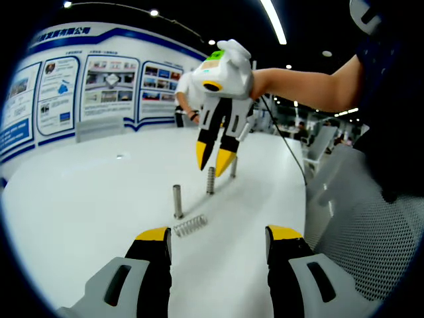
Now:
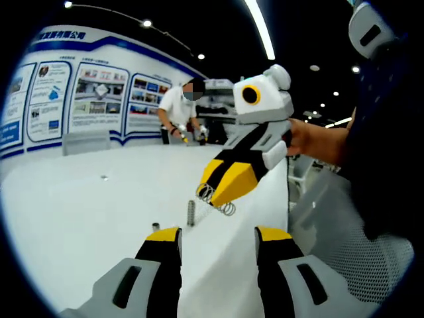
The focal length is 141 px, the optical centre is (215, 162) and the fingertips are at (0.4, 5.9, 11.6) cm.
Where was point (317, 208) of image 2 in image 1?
[329, 188]
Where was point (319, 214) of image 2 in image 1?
[334, 190]
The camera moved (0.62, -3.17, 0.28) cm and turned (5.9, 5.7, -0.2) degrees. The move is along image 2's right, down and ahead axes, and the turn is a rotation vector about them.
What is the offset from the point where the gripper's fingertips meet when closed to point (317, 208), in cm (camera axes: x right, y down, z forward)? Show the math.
Match in image 1: (329, 188)
Lens distortion: too large to triangulate
Depth by eye ≈ 24.4 cm
Right of the camera ≈ 22.9 cm
Down from the camera ≈ 10.3 cm
Offset = (right, down, depth) - fingertips = (22.9, 10.3, 24.4) - (0.4, 5.9, 11.6) = (22.5, 4.4, 12.8) cm
If I closed now, would that point be between the fingertips? no
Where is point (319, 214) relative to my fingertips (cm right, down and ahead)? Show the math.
Match in image 1: (334, 190)
Lens distortion: too large to triangulate
Depth by eye ≈ 22.0 cm
Right of the camera ≈ 21.8 cm
Down from the camera ≈ 11.0 cm
Offset = (right, down, depth) - fingertips = (21.8, 11.0, 22.0) - (0.4, 5.9, 11.6) = (21.4, 5.1, 10.4) cm
If I closed now, would that point be between the fingertips? no
